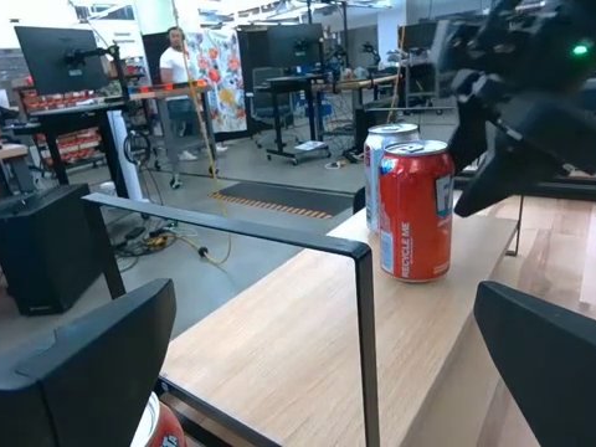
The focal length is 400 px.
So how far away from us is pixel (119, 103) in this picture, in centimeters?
About 295.2 centimeters
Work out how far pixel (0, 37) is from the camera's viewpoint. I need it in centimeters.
About 363.9 centimeters
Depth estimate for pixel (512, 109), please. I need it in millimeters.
About 260 millimeters
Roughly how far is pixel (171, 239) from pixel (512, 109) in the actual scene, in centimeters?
About 286.8 centimeters
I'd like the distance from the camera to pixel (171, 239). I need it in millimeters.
About 2919 millimeters
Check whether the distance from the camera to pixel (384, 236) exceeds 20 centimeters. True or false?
True
